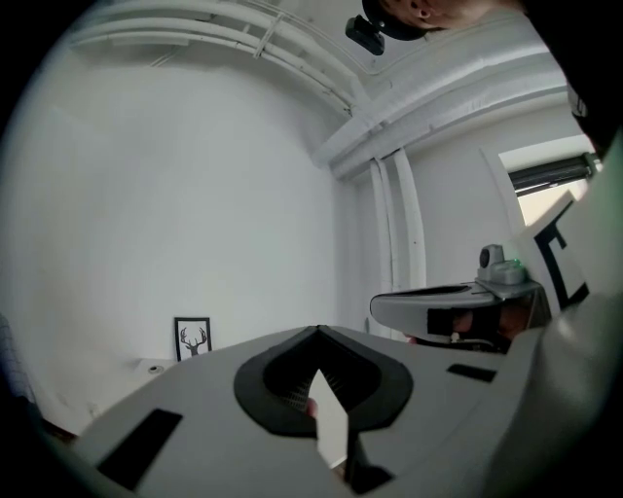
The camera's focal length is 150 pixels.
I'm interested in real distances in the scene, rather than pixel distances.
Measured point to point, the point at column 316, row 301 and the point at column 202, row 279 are 63.0 centimetres apart.
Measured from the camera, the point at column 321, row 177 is 106.5 centimetres away.
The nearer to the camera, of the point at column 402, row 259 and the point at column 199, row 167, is the point at column 199, row 167.
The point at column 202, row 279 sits 54.3 centimetres from the camera.
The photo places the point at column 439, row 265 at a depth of 71.8 centimetres.
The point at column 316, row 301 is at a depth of 88.0 centimetres.
